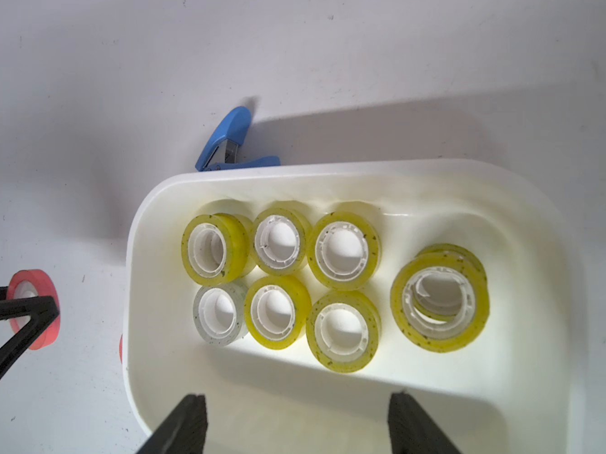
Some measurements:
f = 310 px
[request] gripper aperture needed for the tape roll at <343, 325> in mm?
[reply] Approximately 49 mm.
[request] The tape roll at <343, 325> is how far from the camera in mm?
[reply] Approximately 219 mm.
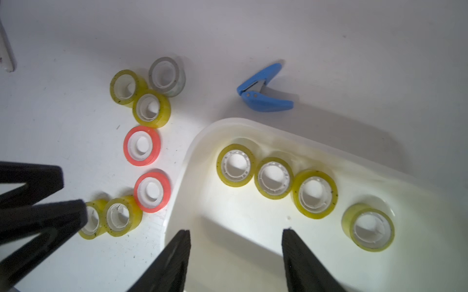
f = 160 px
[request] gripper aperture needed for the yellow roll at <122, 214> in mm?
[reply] Approximately 51 mm.
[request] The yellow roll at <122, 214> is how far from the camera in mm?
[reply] Approximately 237 mm.
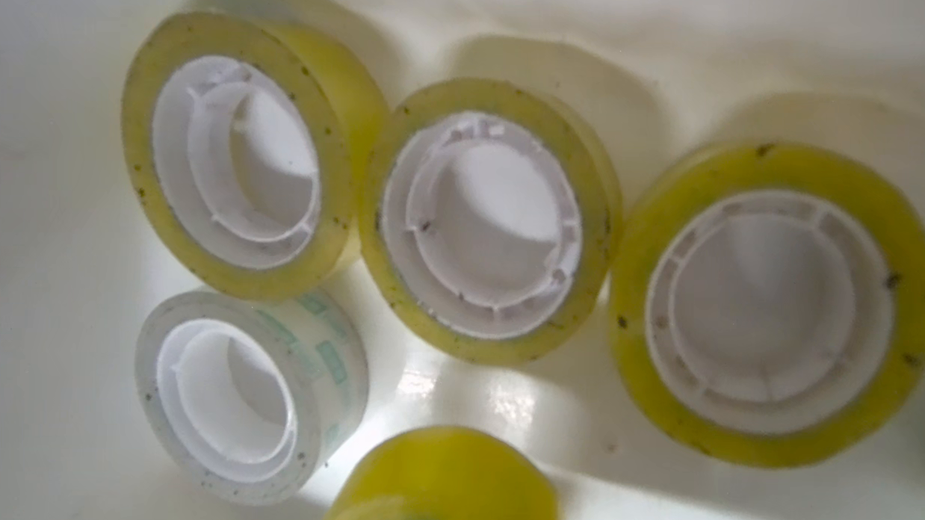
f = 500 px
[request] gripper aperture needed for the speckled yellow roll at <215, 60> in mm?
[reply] Approximately 47 mm.
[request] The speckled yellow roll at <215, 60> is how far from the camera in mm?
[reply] Approximately 91 mm.
